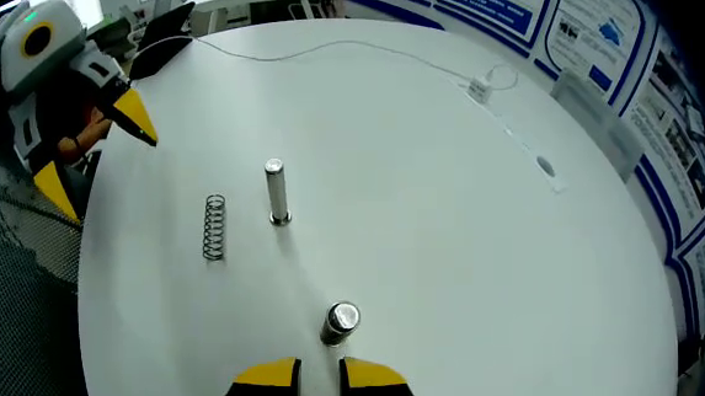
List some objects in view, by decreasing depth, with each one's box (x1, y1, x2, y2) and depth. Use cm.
- white power adapter: [468, 75, 492, 105], 31.9 cm
- metal spring: [203, 194, 225, 261], 19.6 cm
- metal cylinder: [265, 159, 292, 226], 18.9 cm
- metal cylinder: [320, 301, 360, 347], 10.7 cm

